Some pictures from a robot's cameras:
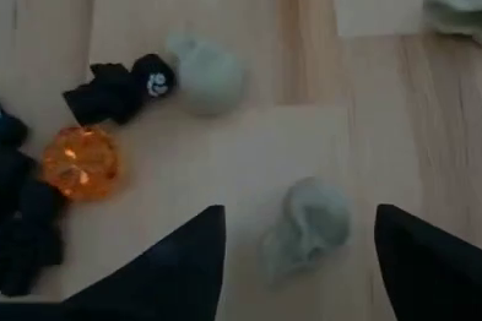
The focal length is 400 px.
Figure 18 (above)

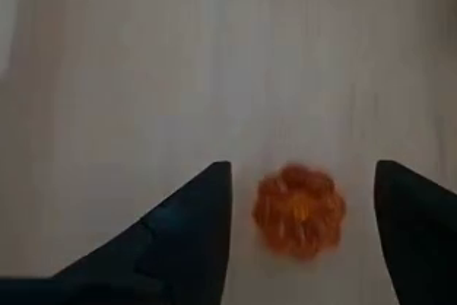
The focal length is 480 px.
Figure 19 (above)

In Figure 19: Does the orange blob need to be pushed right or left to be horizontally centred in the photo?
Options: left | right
left
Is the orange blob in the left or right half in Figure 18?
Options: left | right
left
